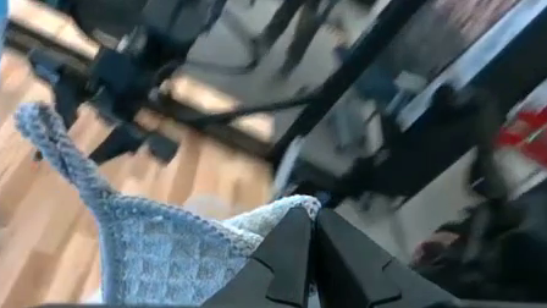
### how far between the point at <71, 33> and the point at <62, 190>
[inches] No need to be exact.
Around 17 in, point to point.

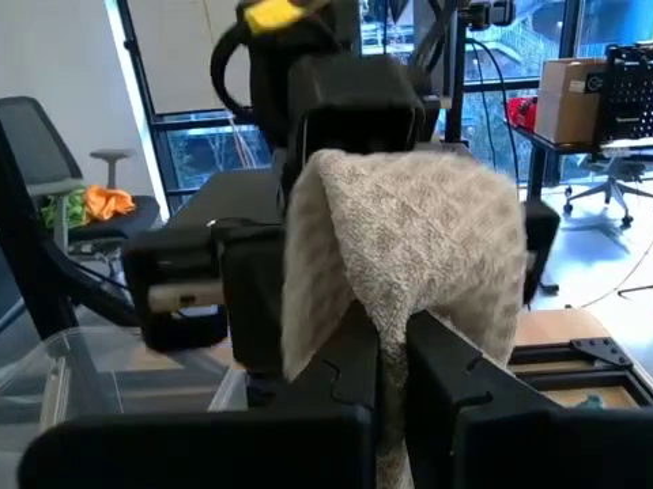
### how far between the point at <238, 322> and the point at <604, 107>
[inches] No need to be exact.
Around 90 in, point to point.

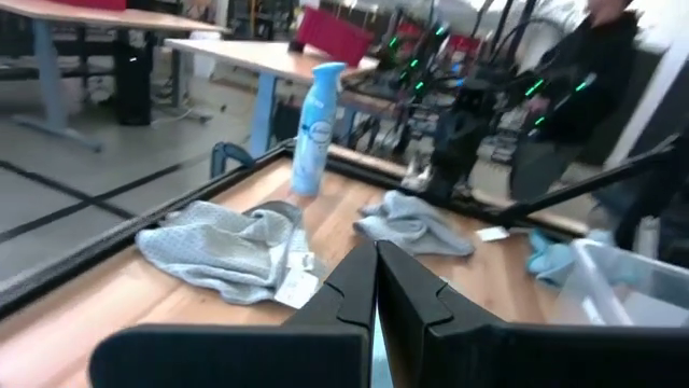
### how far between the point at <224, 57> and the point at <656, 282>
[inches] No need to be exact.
Around 64 in, point to point.

